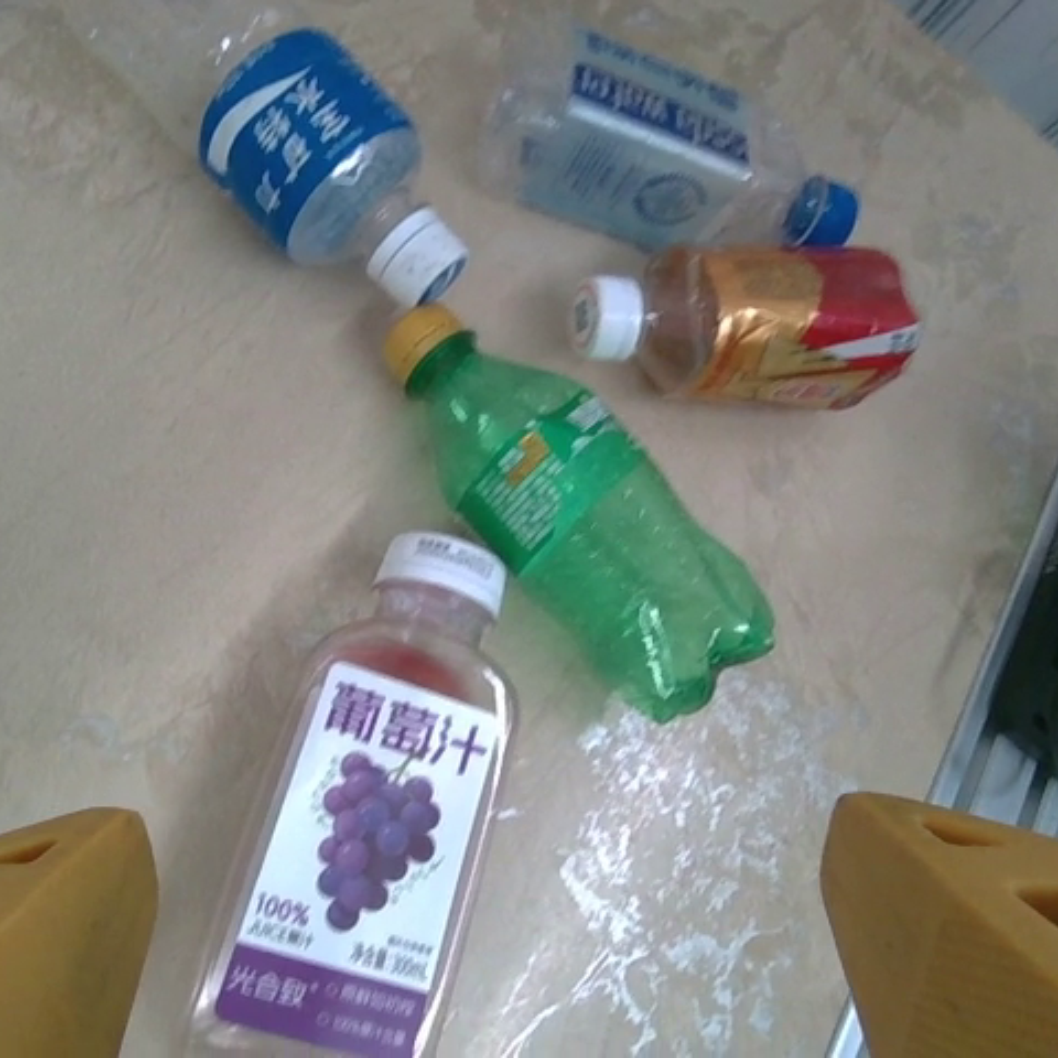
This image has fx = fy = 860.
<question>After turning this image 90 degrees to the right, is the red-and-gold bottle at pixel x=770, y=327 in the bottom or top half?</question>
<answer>bottom</answer>
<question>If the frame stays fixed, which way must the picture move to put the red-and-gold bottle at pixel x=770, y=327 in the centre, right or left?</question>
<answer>left</answer>
